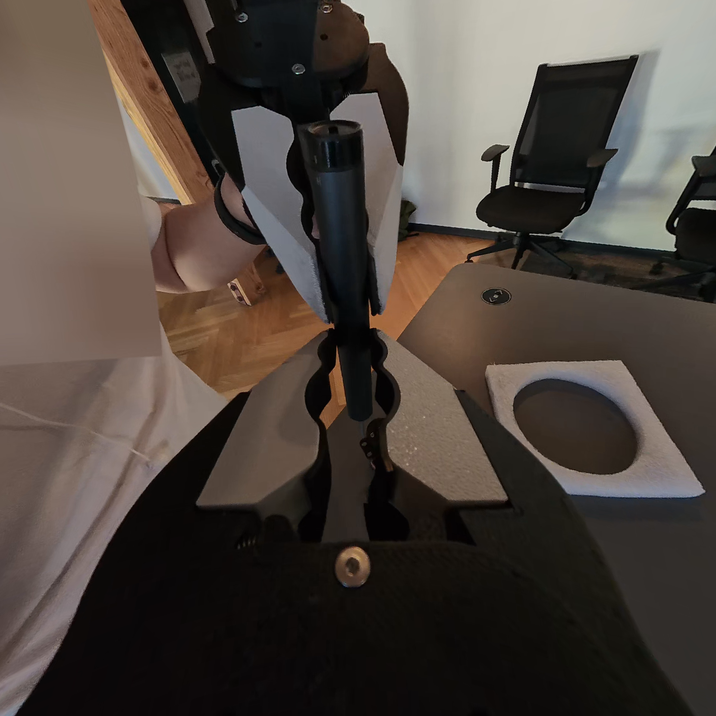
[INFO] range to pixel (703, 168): 1.22 m
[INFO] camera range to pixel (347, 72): 0.14 m
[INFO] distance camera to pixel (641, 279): 1.82 m
